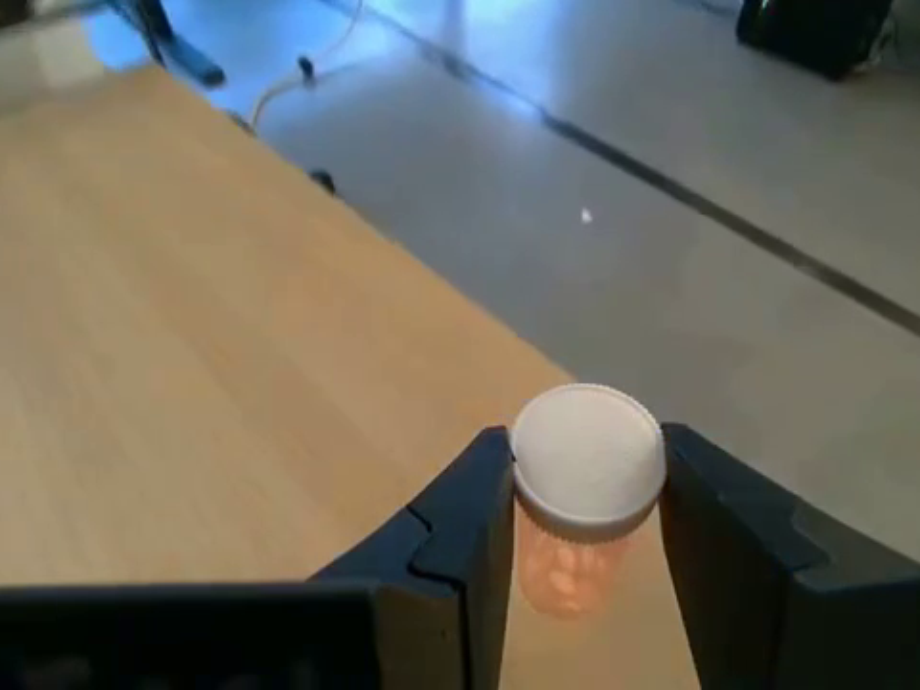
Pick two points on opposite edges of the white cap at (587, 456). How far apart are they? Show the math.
Physical size ≈ 2.5 cm
Endpoints: (587, 384), (587, 537)
Size in pixels = 537 − 384 = 153 px
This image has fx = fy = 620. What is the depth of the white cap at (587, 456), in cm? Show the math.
Depth = focal length × physical size / size in pixels = 620 × 2.5 / 153 = 10.1 cm
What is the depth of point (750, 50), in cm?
242.9
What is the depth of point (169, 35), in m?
2.259
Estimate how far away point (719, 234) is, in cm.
175.0
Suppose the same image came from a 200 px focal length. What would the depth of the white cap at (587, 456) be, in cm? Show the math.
Depth = focal length × physical size / size in pixels = 200 × 2.5 / 153 = 3.3 cm
